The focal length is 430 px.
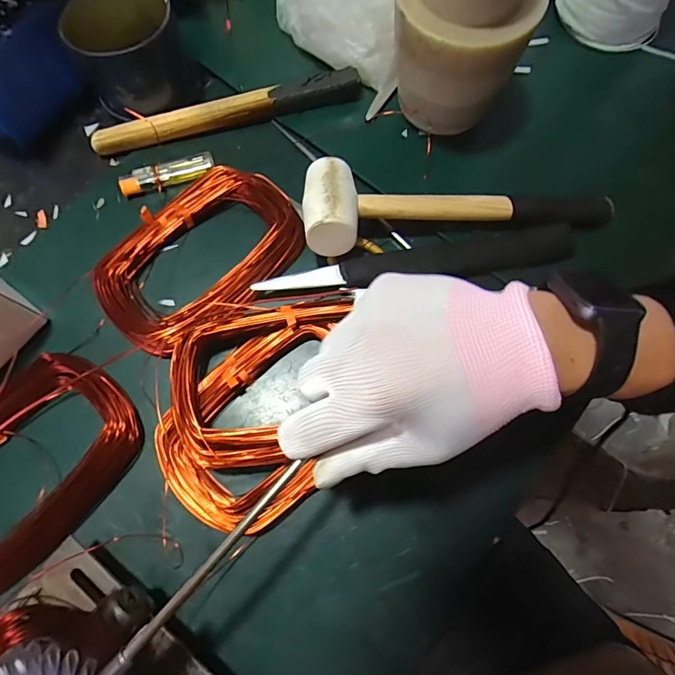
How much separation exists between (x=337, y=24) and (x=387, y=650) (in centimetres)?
51.1

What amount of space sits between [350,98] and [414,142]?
8.1cm

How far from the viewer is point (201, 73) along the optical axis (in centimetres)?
43.9

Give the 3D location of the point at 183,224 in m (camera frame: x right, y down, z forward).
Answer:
(-0.138, -0.101, 0.383)

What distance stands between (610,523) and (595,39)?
3.495 feet

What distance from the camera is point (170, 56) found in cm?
40.4

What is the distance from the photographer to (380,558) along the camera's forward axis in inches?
12.11

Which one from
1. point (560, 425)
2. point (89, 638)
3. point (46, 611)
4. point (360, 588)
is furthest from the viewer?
point (560, 425)

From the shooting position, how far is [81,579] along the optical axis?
28.0cm

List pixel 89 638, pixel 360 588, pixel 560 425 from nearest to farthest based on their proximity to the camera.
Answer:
pixel 89 638 < pixel 360 588 < pixel 560 425

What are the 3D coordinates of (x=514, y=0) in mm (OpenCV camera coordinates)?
(129, -244, 311)

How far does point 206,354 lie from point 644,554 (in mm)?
1204

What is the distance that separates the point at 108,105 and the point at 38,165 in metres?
0.091

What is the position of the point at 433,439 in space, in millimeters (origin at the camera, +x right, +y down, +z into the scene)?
(45, 47, 199)

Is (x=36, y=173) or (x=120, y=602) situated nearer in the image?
(x=120, y=602)

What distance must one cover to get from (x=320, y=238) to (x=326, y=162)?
7.4 centimetres

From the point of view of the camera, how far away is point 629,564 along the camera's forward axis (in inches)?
41.77

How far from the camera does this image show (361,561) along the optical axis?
30.6 centimetres

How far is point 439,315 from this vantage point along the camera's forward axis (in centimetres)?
21.0

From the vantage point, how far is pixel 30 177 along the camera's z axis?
1.369ft

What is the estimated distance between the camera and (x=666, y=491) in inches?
24.11

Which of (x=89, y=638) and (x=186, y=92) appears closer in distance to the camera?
(x=89, y=638)

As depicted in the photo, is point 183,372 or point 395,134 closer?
point 183,372
